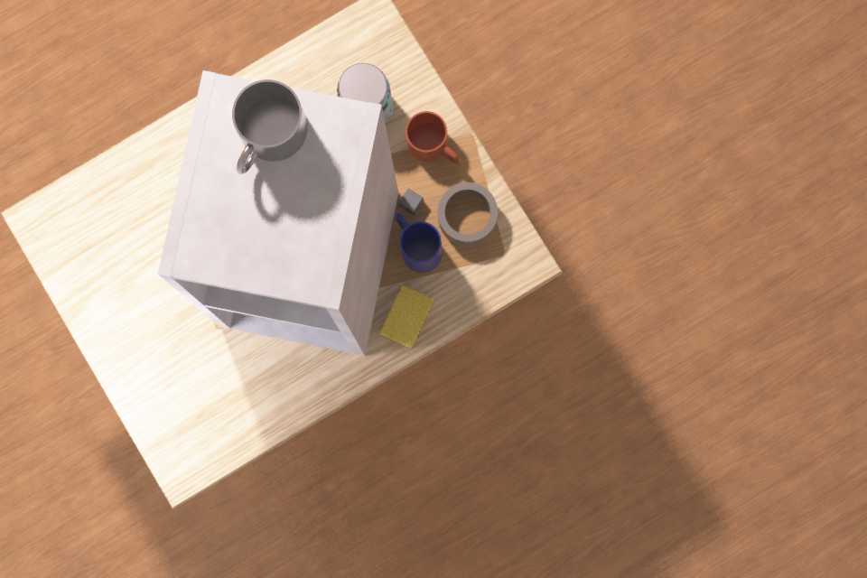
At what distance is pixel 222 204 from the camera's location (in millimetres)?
2311

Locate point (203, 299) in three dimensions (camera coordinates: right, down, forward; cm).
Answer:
(-34.3, 1.5, 257.9)

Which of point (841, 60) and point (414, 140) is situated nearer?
point (414, 140)

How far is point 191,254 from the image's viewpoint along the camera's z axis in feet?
7.555

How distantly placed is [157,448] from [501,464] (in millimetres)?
870

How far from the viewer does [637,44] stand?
11.859 ft

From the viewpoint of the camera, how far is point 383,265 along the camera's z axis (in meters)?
2.900

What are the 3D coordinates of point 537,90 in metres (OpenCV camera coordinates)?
(0.217, -0.413, 3.605)

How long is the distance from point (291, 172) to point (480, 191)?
616 mm

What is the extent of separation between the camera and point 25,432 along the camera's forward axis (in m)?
3.524

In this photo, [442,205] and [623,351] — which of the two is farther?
[623,351]

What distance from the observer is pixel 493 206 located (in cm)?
286.6

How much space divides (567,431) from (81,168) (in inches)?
45.21

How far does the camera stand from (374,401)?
3.520m

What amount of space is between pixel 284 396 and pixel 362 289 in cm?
36.5

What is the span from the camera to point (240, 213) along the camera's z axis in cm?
230.9
